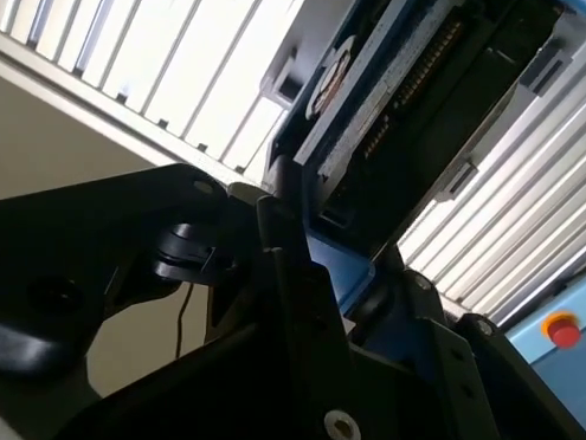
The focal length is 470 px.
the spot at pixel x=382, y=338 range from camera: 11.5 centimetres.
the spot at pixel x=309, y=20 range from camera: 37.3 centimetres.
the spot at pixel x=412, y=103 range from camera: 12.4 centimetres.
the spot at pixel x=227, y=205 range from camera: 11.2 centimetres.
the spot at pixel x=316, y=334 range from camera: 8.0 centimetres.
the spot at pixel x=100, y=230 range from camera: 8.4 centimetres.
